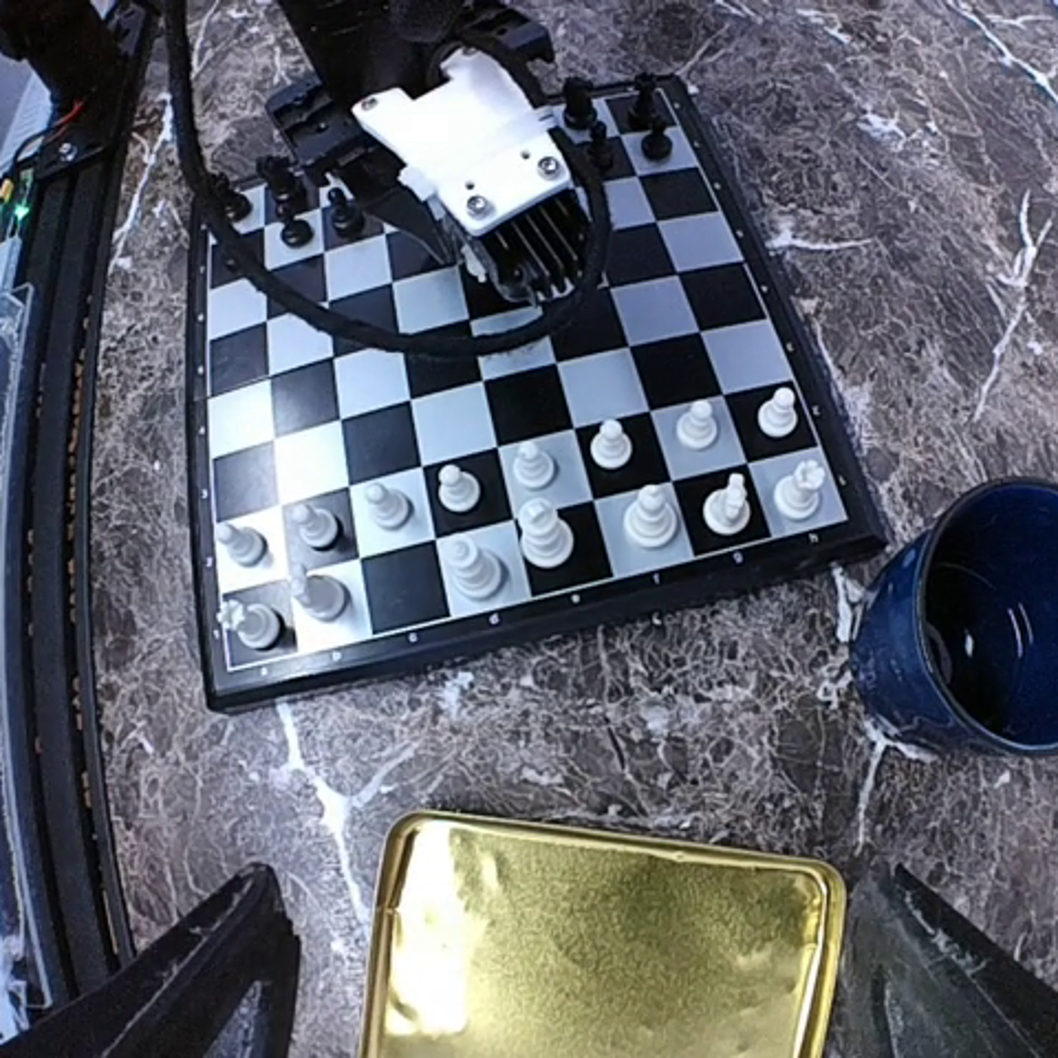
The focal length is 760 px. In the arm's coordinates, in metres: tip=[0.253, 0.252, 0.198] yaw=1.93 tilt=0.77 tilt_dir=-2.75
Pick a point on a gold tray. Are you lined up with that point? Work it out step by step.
Gold tray: pixel (527, 937)
Where the gripper would land if lowered vertically: (589, 824)
Offset right in the picture ~ -0.023 m
Offset up in the picture ~ -0.045 m
Picture right, in the arm's axes = (cos(yaw), sin(yaw)) = (cos(1.93), sin(1.93)) = (-0.352, 0.936)
Picture up, in the arm's axes = (-sin(yaw), cos(yaw)) = (-0.936, -0.352)
Move = offset right * picture right + offset up * picture up = -0.023 * (-0.352, 0.936) + (-0.045) * (-0.936, -0.352) = (0.050, -0.006) m
Goal = tip + move = (0.253, 0.252) + (0.050, -0.006) = (0.303, 0.246) m
Distance to move = sqrt(0.050**2 + (-0.006)**2) = 0.050 m
Lined up (within 0.02 m)? 0.050 >= 0.02, so no
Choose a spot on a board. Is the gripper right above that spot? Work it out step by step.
Board: pixel (303, 417)
Where the gripper would land if lowered vertically: (589, 824)
Offset right in the picture ~ -0.122 m
Offset up in the picture ~ 0.164 m
Picture right, in the arm's axes = (cos(yaw), sin(yaw)) = (cos(1.93), sin(1.93)) = (-0.352, 0.936)
Picture up, in the arm's axes = (-sin(yaw), cos(yaw)) = (-0.936, -0.352)
Move = offset right * picture right + offset up * picture up = -0.122 * (-0.352, 0.936) + 0.164 * (-0.936, -0.352) = (-0.111, -0.172) m
Goal = tip + move = (0.253, 0.252) + (-0.111, -0.172) = (0.142, 0.080) m
Distance to move = sqrt((-0.111)**2 + (-0.172)**2) = 0.205 m
Lined up (within 0.02 m)? 0.205 >= 0.02, so no
